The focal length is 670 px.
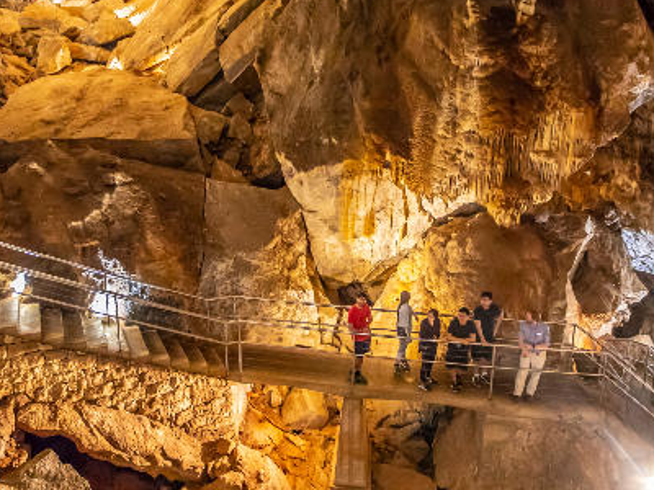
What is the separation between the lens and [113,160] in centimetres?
1015

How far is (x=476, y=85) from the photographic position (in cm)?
858

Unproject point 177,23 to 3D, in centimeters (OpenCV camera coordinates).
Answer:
(-331, -491, 1449)

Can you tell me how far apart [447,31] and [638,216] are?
4.46 meters

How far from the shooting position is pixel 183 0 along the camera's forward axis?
49.3 ft

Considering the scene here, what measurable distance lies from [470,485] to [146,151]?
274 inches

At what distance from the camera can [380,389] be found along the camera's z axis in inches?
316

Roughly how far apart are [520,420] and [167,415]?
165 inches

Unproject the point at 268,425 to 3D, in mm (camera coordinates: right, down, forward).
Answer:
(-839, 2580, 9719)

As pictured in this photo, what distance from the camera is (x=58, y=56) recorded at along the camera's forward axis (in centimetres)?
1444

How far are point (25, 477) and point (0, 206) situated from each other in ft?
13.9

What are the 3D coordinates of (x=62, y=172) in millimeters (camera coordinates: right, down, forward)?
(-3874, -1073, 9689)

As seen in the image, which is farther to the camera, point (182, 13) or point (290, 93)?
point (182, 13)

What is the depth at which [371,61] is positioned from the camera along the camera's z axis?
9613mm

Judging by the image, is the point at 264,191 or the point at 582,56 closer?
the point at 582,56

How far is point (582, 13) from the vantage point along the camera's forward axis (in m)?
8.69

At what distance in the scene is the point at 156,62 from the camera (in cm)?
1400

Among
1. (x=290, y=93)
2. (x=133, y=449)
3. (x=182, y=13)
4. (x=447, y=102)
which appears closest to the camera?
(x=133, y=449)

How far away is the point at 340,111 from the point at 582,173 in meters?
3.85

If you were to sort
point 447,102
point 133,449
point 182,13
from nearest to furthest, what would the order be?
point 133,449 → point 447,102 → point 182,13

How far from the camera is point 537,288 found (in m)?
10.0

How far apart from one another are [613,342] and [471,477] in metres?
2.62

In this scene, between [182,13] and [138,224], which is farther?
[182,13]
